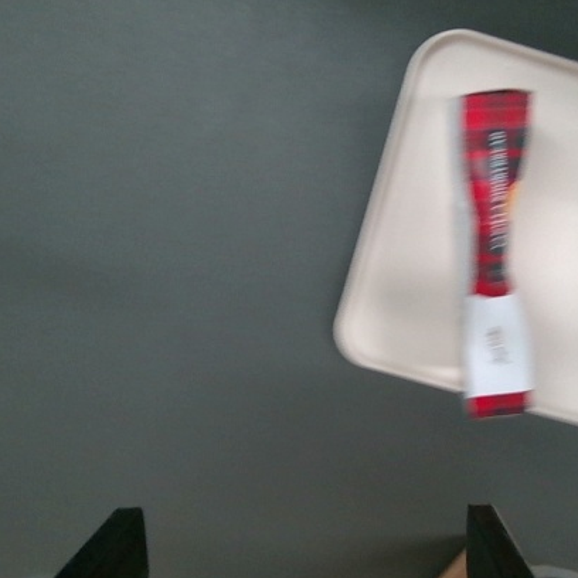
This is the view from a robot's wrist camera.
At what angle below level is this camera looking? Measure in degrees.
about 73 degrees

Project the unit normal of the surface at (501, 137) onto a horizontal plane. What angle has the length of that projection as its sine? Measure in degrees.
about 22 degrees

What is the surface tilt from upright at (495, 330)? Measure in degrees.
about 87 degrees

